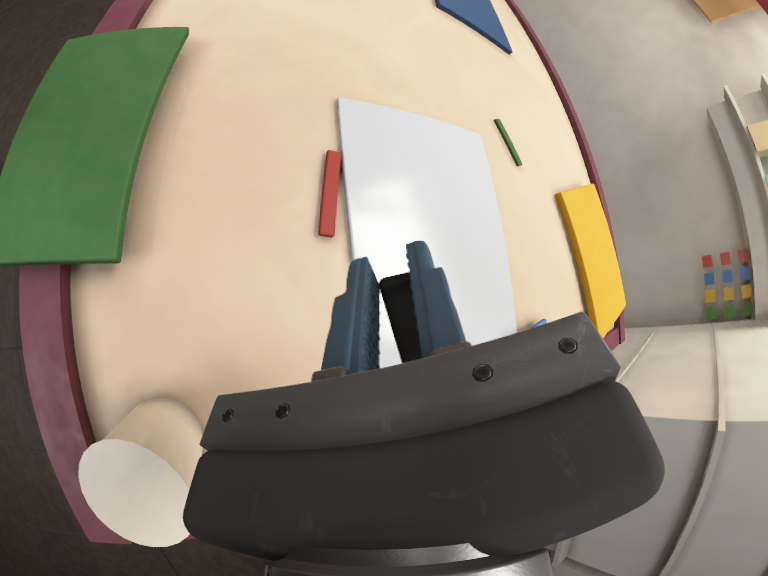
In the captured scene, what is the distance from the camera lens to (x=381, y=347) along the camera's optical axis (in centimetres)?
36.0

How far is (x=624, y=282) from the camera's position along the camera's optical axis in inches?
61.09

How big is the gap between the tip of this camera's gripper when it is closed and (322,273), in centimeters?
20.3

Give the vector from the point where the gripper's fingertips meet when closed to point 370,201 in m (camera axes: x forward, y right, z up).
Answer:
(0.220, -0.022, 0.101)

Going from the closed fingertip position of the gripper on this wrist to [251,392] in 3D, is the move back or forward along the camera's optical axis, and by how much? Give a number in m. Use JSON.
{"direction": "back", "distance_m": 0.076}

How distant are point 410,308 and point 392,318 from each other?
0.01 metres

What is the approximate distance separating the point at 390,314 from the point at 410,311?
0.036ft

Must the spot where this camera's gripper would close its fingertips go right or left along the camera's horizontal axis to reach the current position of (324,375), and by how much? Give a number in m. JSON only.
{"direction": "left", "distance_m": 0.023}

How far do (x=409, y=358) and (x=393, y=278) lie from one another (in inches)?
1.95

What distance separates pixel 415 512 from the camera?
0.131ft

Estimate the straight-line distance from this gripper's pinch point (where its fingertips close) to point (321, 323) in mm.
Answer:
204

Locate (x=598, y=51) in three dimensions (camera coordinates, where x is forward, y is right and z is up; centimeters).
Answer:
(128.2, 162.7, 179.4)

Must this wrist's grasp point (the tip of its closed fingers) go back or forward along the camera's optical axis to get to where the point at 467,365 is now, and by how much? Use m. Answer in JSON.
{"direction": "back", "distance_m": 0.091}

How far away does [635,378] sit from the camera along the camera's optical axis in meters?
0.72

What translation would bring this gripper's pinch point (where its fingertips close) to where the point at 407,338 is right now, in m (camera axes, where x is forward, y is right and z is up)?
(0.010, 0.009, -0.040)

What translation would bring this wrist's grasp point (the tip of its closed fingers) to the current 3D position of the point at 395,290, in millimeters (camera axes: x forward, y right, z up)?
(0, 2, -13)

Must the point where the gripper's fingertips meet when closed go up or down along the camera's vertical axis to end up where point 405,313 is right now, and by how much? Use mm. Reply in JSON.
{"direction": "down", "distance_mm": 26}

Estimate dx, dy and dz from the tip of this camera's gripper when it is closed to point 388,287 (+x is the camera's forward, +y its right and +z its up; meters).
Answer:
(0.000, -0.002, -0.012)

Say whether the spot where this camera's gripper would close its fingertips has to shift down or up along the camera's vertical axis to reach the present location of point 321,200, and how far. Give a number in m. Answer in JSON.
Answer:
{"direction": "up", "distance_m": 0.095}

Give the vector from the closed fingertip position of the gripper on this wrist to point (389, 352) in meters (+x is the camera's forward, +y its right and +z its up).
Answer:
(0.210, 0.003, -0.093)
